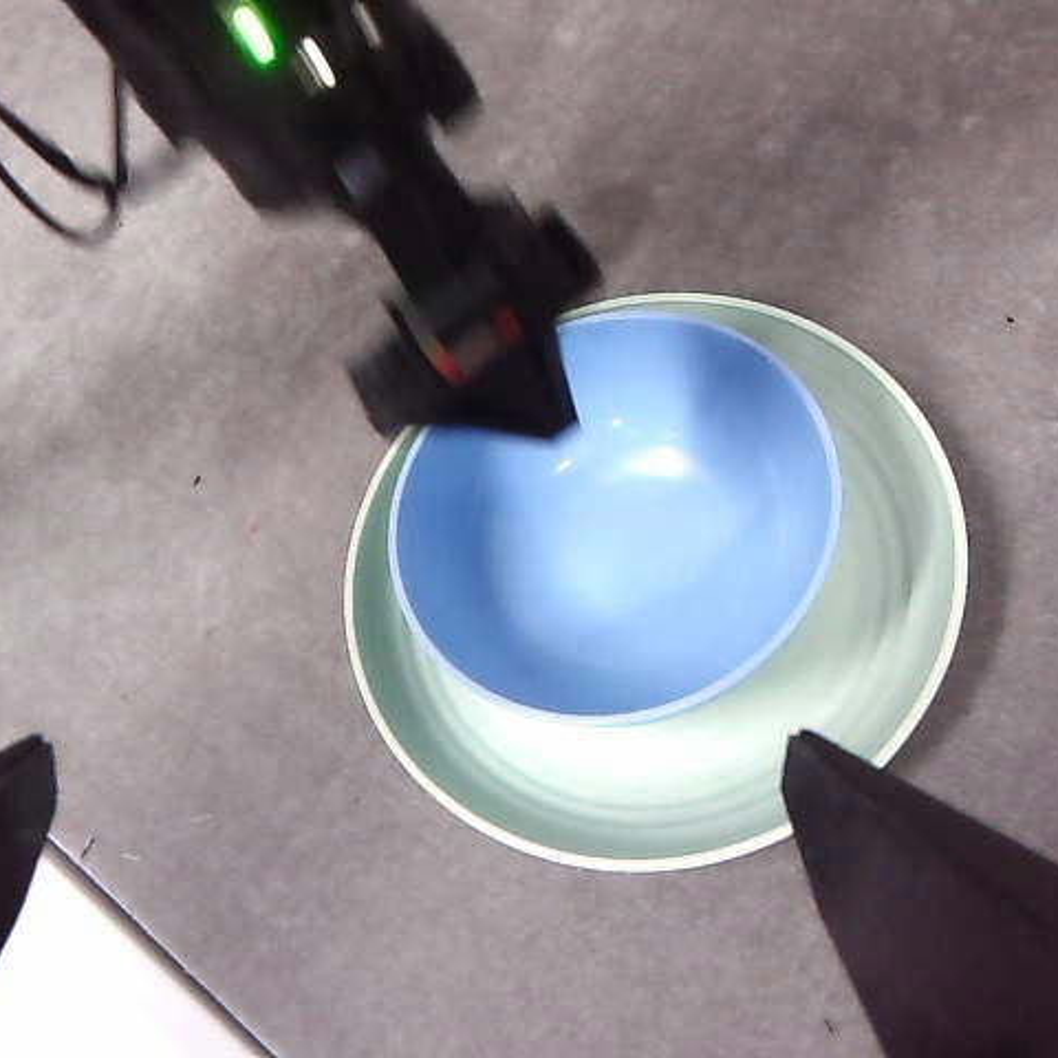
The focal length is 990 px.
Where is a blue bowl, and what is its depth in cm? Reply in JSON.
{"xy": [605, 574], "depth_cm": 34.6}
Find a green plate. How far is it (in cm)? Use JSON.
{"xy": [662, 794], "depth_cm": 30.6}
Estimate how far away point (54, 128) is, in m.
0.589
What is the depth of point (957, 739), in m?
0.290
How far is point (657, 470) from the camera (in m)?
0.353
